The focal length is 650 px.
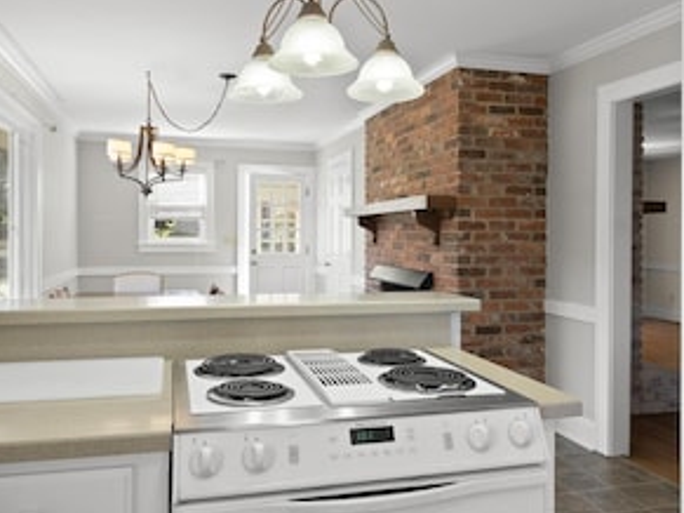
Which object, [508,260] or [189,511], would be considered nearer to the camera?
[189,511]

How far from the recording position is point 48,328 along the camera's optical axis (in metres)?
1.83

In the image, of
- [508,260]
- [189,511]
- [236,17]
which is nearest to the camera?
[189,511]

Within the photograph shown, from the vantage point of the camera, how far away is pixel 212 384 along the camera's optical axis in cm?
163

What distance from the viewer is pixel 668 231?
27.8ft

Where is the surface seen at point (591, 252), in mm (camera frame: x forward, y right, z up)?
(3755, 1402, 28)

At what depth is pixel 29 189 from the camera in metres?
4.67

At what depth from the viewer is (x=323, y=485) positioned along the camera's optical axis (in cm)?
135

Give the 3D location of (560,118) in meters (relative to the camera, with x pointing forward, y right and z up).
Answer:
(3.99, 1.32, 0.84)

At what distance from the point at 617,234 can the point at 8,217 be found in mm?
3846

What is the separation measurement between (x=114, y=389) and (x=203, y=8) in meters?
2.18

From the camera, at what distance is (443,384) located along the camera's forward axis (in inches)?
63.5

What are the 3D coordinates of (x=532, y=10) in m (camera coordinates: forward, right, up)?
(3.16, 0.92, 1.20)

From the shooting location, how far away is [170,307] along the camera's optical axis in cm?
190

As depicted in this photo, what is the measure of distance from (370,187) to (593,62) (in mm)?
2195

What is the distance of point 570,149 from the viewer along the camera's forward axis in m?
3.90

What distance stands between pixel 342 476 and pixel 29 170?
4.14 meters

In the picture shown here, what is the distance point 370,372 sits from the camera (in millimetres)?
1779

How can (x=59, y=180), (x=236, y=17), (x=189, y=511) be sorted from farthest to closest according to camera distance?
1. (x=59, y=180)
2. (x=236, y=17)
3. (x=189, y=511)

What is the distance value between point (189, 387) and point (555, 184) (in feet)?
10.0

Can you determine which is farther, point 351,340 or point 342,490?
point 351,340

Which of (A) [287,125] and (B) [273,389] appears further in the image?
(A) [287,125]

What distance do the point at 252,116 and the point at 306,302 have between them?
13.5ft
